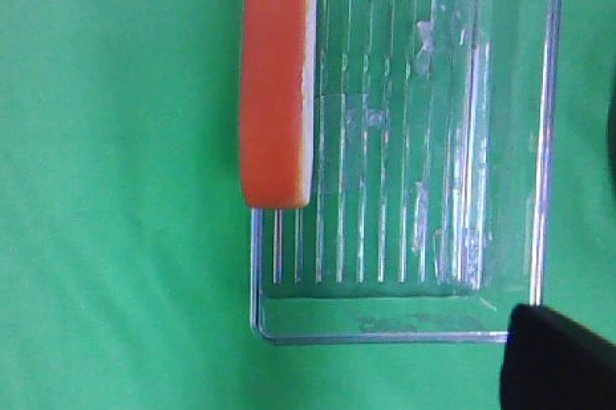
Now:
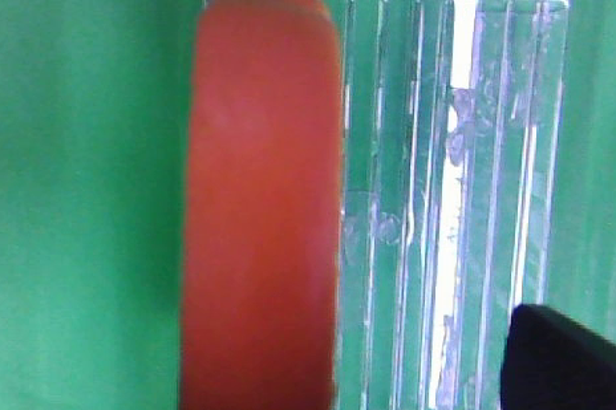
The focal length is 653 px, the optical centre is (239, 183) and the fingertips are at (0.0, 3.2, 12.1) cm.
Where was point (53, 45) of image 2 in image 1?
out of view
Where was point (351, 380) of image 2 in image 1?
[351, 226]
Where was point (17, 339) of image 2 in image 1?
[134, 182]
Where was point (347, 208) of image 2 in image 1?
[347, 104]
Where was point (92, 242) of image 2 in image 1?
[182, 119]
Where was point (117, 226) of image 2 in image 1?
[198, 110]
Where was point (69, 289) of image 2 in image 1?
[167, 151]
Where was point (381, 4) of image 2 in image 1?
out of view
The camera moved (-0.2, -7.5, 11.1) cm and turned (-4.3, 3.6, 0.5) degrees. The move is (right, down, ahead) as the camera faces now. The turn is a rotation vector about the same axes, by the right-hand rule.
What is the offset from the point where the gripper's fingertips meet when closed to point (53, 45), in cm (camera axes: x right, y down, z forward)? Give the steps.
Match in image 1: out of view, so can't triangulate
Estimated depth ≈ 19.9 cm
Right of the camera = (x - centre x) * depth / focal length = (53 - 239) * 19.9 / 653 = -5.7 cm
Down from the camera = (y - centre y) * depth / focal length = (45 - 183) * 19.9 / 653 = -4.2 cm
From the fingertips = (right, down, depth) - fingertips = (-5.7, -4.2, 19.9) - (0.0, 3.2, 12.1) = (-5.7, -7.4, 7.8) cm
Would closing now pinch that exact spot? no
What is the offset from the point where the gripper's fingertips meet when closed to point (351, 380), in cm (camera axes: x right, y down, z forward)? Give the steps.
Match in image 1: (351, 226)
Lens distortion: small
Without the rotation = (351, 226) rotated by (4.3, -3.6, -0.5) degrees = (309, 176)
Shift in y = 176 - 380 = -204 px
Pixels from centre = 176 - 183 = -7 px
Depth = (focal length * move down - pixels from centre * move ahead) / shift = (653 * (-7.5) - (-7) * 11.1) / (-204) = (-4897.5 - (-77.7)) / (-204) = -4819.8 / (-204) = 23.6 cm
Right of the camera = (x - centre x) * depth / focal length = (351 - 239) * 23.6 / 653 = 4.0 cm
Down from the camera = (y - centre y) * depth / focal length = (380 - 183) * 23.6 / 653 = 7.1 cm
From the fingertips = (right, down, depth) - fingertips = (4.0, 7.1, 23.6) - (0.0, 3.2, 12.1) = (4.0, 3.9, 11.5) cm
Would closing now pinch that exact spot? no
